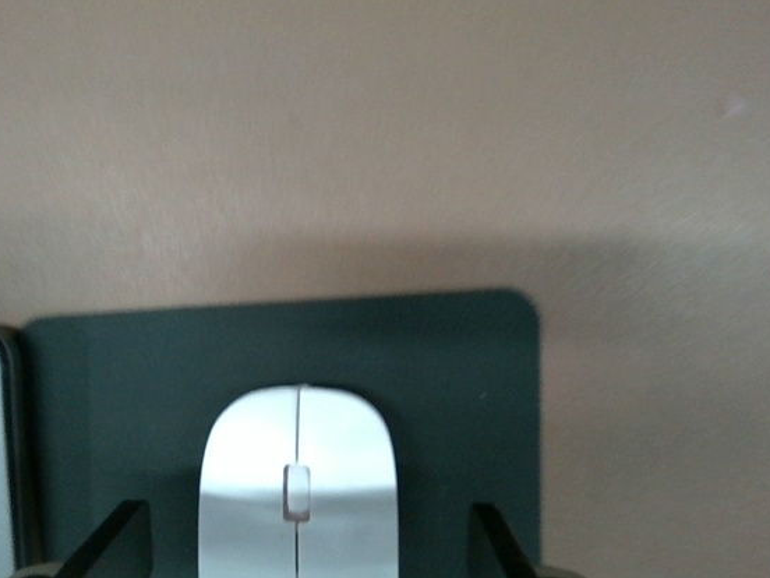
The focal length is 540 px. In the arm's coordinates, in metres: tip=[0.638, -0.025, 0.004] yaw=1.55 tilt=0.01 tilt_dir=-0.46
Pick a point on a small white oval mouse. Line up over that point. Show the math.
Small white oval mouse: at (297, 479)
Spot straight below the gripper: (309, 533)
Gap right in the image ≈ -0.002 m
Gap up in the image ≈ 0.020 m
Image right, in the arm's axes = (cos(yaw), sin(yaw)) = (cos(1.55), sin(1.55)) = (0.021, 1.000)
Image up, in the arm's axes = (-sin(yaw), cos(yaw)) = (-1.000, 0.021)
Move = gap right * image right + gap up * image up = -0.002 * (0.021, 1.000) + 0.020 * (-1.000, 0.021) = (-0.020, -0.002) m
New position = tip + move = (0.638, -0.025) + (-0.020, -0.002) = (0.618, -0.027) m
Length of the move = sqrt((-0.020)^2 + (-0.002)^2) = 0.02010 m
Lined up to begin with (within 0.02 m)? 0.02010 >= 0.02, so no
